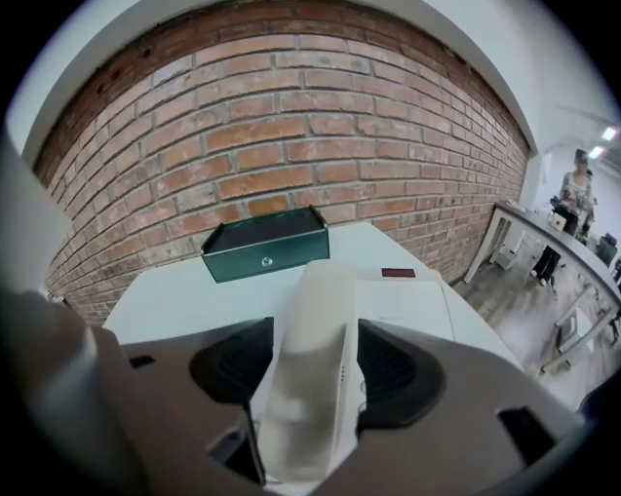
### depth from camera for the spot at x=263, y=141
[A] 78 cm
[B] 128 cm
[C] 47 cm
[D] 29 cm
[D] 29 cm

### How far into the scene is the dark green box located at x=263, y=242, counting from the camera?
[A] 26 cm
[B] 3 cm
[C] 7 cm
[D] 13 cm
[A] 26 cm

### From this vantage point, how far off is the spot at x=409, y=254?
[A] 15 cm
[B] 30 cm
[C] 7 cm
[B] 30 cm

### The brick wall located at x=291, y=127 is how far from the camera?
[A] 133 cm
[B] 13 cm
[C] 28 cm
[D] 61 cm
[C] 28 cm

